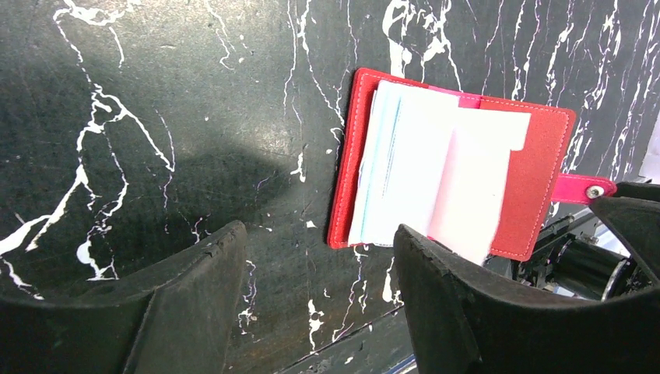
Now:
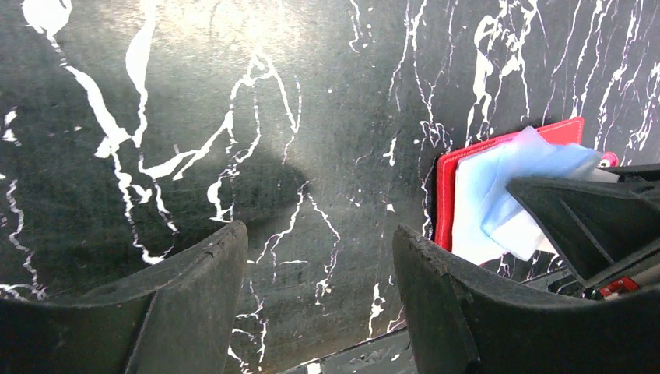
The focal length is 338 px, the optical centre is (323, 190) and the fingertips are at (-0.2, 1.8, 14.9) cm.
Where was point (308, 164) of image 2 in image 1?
[198, 201]
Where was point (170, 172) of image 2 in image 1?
[18, 244]
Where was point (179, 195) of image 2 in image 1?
[39, 266]
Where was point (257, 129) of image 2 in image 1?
[122, 178]
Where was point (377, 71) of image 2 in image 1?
[262, 85]
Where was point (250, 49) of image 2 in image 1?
[87, 91]
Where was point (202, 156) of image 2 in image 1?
[57, 219]
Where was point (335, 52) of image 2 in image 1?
[204, 75]
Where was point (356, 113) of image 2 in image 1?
[245, 136]
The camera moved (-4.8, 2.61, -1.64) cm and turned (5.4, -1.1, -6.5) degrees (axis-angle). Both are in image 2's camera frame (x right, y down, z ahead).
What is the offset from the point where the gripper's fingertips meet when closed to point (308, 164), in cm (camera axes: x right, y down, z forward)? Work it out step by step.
Match in image 1: (198, 201)
Lens distortion: small
Without the rotation = (198, 201) rotated by (-5.4, 1.1, 6.5) degrees = (202, 219)
Disparity in x = 202 - 308 = -106 px
Pixels from centre = 202 - 323 = -121 px
Depth = (focal length × move right - pixels from centre × move ahead) / disparity = (338 × (-4.8) - (-121) × (-1.64)) / (-106) = (-1622.4 - 198.44) / (-106) = -1820.84 / (-106) = 17.2 cm
Right of the camera = (x - centre x) × depth / focal length = (308 - 323) × 17.2 / 338 = -0.8 cm
Down from the camera = (y - centre y) × depth / focal length = (164 - 190) × 17.2 / 338 = -1.3 cm
From the fingertips = (right, down, depth) - fingertips = (-0.8, -1.3, 17.2) - (-0.2, 1.8, 14.9) = (-0.6, -3.1, 2.3) cm
Would the fingertips close on that exact spot? no
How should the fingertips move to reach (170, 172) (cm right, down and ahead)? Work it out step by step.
Match in image 1: (18, 244)
Lens distortion: small
Without the rotation = (18, 244) rotated by (-5.4, 1.1, 6.5) degrees = (19, 241)
Disparity in x = 19 - 170 = -151 px
Pixels from centre = 19 - 323 = -304 px
Depth = (focal length × move right - pixels from centre × move ahead) / disparity = (338 × (-4.8) - (-304) × (-1.64)) / (-151) = (-1622.4 - 498.56) / (-151) = -2120.96 / (-151) = 14.0 cm
Right of the camera = (x - centre x) × depth / focal length = (170 - 323) × 14.0 / 338 = -6.3 cm
Down from the camera = (y - centre y) × depth / focal length = (172 - 190) × 14.0 / 338 = -0.7 cm
From the fingertips = (right, down, depth) - fingertips = (-6.3, -0.7, 14.0) - (-0.2, 1.8, 14.9) = (-6.1, -2.5, -0.9) cm
Would the fingertips close on that exact spot? no
